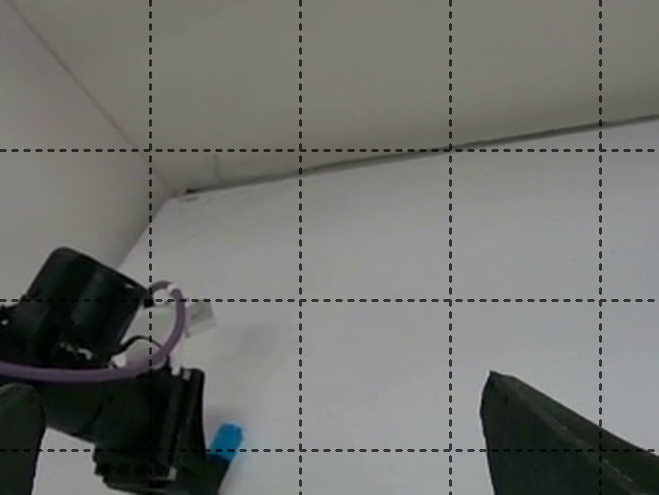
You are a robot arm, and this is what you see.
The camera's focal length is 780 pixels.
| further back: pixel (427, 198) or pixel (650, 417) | pixel (427, 198) |
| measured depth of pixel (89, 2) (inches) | 36.3 |
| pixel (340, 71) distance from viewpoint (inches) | 33.6 |
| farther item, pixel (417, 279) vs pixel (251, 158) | pixel (251, 158) |
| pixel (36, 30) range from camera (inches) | 39.3 |
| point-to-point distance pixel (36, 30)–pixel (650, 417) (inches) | 33.7 |
